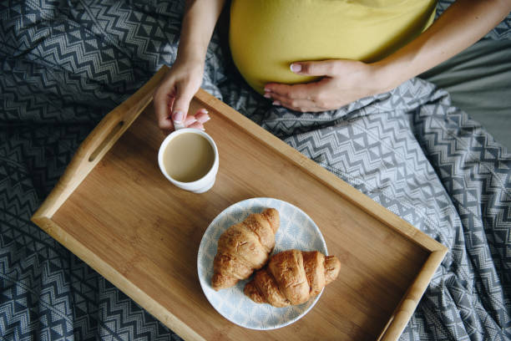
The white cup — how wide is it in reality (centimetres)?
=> About 8.4 centimetres
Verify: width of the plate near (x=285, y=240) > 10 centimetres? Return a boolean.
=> True
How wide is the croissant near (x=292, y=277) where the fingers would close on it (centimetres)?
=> About 7.5 centimetres
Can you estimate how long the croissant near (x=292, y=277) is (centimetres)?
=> About 13.7 centimetres
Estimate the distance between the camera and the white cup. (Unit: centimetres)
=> About 56.4 centimetres
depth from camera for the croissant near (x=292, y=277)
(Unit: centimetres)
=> About 53.8 centimetres
